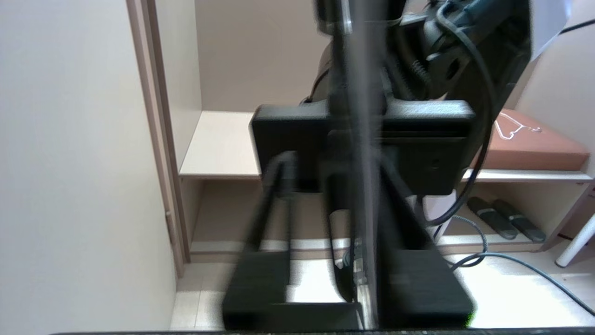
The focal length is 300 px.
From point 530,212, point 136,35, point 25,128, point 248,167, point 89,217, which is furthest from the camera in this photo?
point 530,212

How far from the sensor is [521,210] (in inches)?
55.49

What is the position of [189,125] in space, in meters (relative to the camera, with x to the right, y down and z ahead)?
(-0.380, -0.159, 1.059)

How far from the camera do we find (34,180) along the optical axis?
0.359 metres

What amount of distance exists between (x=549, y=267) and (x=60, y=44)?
1.760 metres

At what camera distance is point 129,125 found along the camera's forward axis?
24.83 inches

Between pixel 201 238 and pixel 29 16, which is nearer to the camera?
pixel 29 16

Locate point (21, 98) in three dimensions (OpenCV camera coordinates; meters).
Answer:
(-0.320, -0.084, 0.345)

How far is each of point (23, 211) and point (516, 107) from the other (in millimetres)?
1764

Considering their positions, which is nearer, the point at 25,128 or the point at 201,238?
the point at 25,128

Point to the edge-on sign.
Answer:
(366, 139)

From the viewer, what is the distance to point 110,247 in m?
0.540

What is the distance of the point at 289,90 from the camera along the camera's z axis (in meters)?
1.321

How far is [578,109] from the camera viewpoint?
46.19 inches

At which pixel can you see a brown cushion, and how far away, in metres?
(535, 144), 1.122 metres

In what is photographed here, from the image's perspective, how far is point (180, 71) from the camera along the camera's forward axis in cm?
90.5

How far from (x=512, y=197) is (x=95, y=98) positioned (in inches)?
66.95

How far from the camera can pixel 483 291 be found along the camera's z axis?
1142mm

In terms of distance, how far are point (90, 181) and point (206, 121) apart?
29.69 inches
